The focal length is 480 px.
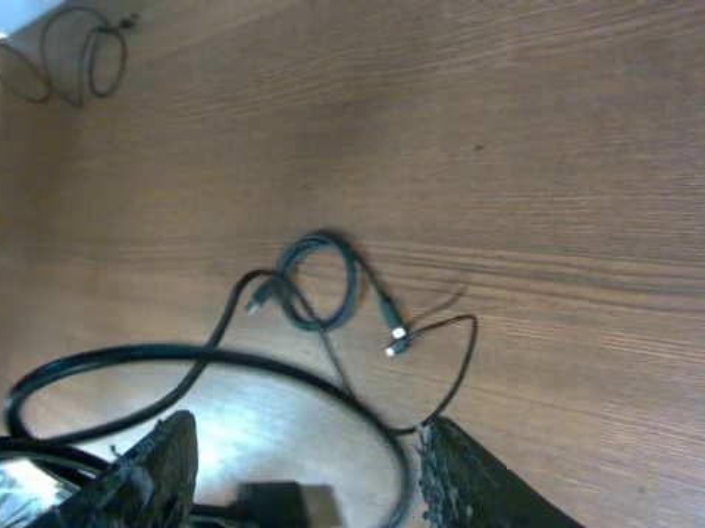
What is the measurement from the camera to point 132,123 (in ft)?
2.004

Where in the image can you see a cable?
(69, 53)

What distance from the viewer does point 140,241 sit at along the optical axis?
0.593 m

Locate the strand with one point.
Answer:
(461,364)

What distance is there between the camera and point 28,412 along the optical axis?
74.3 cm

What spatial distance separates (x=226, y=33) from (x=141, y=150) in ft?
0.624

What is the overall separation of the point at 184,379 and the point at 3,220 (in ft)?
1.980

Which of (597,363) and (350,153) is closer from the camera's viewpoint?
(597,363)

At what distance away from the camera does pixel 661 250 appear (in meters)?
0.302

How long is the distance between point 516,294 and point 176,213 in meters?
0.393

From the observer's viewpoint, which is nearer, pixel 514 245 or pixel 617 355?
pixel 617 355

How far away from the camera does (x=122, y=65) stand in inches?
24.88

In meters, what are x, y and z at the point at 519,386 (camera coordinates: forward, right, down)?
(0.342, 0.116, 0.086)

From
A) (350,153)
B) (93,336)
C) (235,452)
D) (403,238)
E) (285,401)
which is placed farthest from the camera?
(93,336)

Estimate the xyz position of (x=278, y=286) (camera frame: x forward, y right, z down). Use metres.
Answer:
(0.457, -0.072, 0.022)

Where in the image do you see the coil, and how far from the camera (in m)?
(322, 286), 0.436 m

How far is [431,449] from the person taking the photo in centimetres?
9.0

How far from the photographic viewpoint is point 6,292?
80.7 centimetres

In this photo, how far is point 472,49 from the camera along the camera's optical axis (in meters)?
0.370

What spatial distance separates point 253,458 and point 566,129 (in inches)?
15.83
